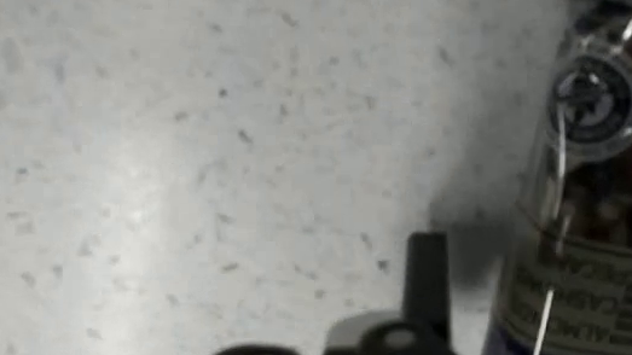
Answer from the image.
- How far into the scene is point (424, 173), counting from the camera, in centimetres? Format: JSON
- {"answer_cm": 16.2}
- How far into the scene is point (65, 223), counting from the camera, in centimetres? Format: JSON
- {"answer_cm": 18.2}
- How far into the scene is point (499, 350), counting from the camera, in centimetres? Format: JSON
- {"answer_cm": 16.0}
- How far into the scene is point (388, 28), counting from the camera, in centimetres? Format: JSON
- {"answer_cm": 15.2}
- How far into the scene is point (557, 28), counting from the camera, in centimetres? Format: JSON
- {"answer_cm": 14.6}
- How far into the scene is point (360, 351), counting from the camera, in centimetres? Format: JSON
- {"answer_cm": 12.2}
